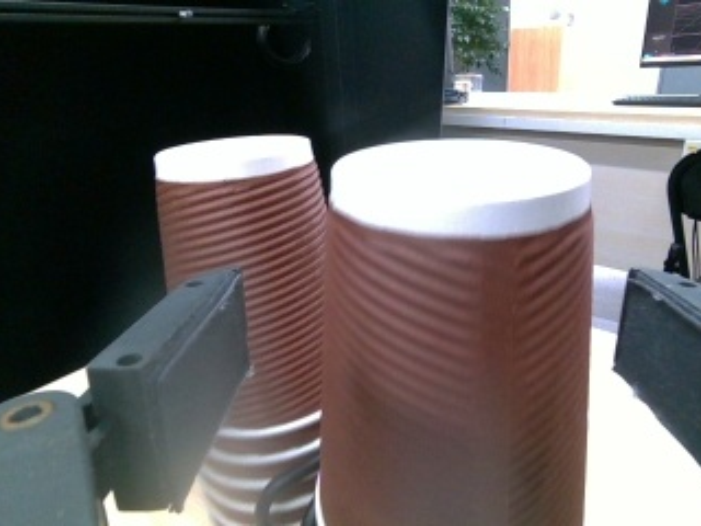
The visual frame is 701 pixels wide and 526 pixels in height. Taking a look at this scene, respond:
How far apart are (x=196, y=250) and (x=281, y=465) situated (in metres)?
0.096

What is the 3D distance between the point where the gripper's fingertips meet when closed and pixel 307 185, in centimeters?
9.4

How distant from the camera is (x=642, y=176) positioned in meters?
1.312

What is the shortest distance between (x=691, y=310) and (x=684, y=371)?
0.035 feet

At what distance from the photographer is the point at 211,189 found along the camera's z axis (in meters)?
0.175

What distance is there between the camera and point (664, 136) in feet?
3.965

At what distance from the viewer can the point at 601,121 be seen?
132.3 centimetres

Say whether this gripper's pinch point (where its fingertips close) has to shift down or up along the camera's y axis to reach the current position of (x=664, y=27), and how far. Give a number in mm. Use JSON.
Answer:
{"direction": "up", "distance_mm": 798}

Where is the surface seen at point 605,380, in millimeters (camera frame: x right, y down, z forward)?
(232, 106, 413)

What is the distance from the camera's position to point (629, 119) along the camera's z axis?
1.264m

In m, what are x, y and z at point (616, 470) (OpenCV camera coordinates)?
(0.190, 0.148, 0.324)

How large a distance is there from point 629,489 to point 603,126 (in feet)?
4.176

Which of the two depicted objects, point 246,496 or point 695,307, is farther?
point 246,496

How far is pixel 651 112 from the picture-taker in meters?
1.251

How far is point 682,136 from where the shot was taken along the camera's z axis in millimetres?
1184

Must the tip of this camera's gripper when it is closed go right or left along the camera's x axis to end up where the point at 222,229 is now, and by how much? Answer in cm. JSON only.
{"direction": "left", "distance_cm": 6.4}

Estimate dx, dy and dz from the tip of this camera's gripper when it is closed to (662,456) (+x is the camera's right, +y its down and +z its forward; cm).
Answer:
(21.1, 13.6, 21.8)

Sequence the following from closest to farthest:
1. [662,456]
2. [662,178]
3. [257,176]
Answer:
[257,176]
[662,456]
[662,178]

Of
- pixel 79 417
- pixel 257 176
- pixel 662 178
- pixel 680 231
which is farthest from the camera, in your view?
pixel 662 178

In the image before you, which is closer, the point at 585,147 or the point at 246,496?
the point at 246,496

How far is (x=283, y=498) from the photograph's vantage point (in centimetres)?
21.0

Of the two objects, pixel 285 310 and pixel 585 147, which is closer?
pixel 285 310

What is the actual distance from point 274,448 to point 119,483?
13.7 cm

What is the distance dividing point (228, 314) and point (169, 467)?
0.030m

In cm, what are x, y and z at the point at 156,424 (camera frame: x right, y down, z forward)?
(-2.7, 2.3, 6.9)

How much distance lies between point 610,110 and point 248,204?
1.478 meters

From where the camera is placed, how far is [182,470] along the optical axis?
0.076m
